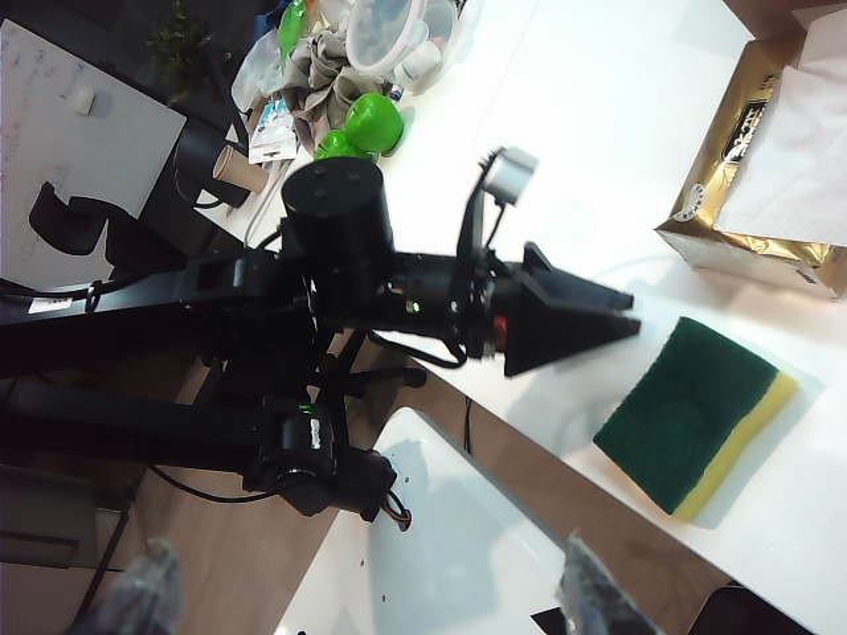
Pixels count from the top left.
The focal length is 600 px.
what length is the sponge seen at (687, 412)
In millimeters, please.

approximately 103 millimeters

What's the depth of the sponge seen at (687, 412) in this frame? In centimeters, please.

approximately 36.3 centimeters

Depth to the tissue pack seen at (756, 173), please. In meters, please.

approximately 0.339 meters

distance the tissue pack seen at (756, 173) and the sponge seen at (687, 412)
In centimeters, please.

approximately 14.2 centimeters

